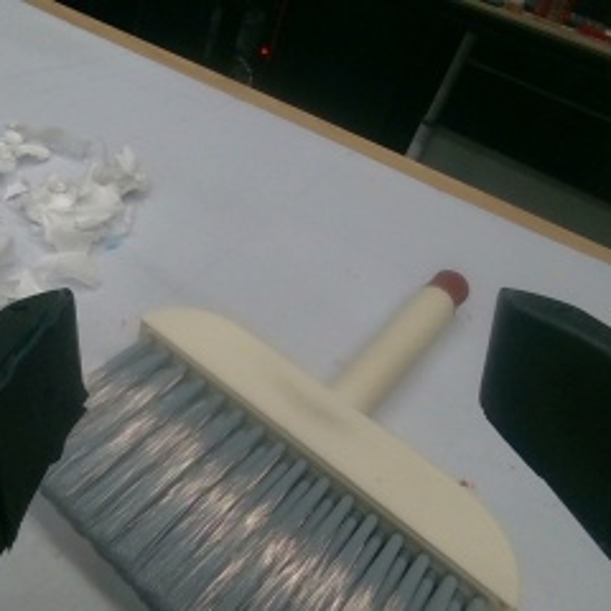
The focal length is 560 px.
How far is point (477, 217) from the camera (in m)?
0.43
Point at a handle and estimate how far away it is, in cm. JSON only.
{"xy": [403, 339], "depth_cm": 27.4}
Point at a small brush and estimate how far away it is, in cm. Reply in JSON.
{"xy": [253, 502], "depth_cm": 17.9}
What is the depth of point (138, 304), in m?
0.26
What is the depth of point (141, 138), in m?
0.40
